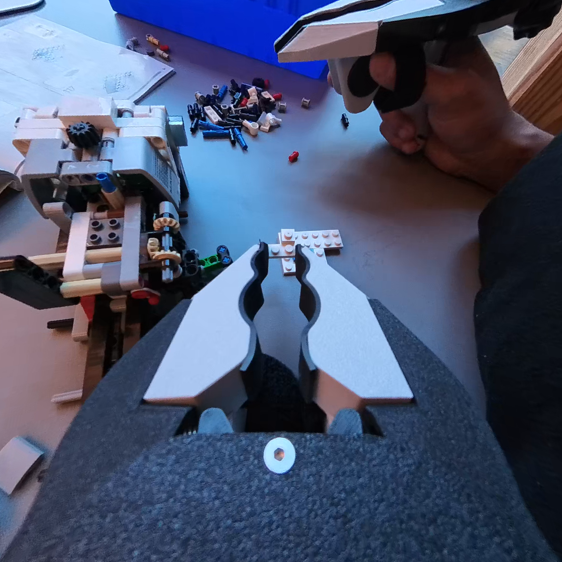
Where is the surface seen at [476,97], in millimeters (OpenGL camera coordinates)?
(150, 141, -193)

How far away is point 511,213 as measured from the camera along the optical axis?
17.8 centimetres

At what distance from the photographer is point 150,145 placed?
5.53 inches

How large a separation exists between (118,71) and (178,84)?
0.06 meters

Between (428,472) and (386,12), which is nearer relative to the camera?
(428,472)

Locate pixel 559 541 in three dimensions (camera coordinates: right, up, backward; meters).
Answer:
(0.135, -0.126, -0.125)

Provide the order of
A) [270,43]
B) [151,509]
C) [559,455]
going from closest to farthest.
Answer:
[151,509] → [559,455] → [270,43]

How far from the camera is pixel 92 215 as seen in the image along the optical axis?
132 mm

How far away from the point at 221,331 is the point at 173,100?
10.78 inches

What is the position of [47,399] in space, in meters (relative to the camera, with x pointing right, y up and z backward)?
(-0.121, -0.061, -0.137)

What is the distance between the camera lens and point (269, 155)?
238 mm

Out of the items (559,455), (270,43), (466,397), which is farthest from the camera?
(270,43)

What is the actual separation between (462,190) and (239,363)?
283mm

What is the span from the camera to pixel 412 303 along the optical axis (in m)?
0.19

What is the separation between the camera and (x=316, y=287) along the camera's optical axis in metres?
0.10

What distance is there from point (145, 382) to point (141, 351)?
1.1cm

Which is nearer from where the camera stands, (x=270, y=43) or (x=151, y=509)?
(x=151, y=509)

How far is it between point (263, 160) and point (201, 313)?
0.618ft

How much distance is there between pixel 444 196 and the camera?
24.3cm

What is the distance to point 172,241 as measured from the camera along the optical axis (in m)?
0.14

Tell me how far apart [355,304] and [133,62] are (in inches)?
13.61

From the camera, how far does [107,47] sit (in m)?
0.27

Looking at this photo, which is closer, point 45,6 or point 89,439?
point 89,439
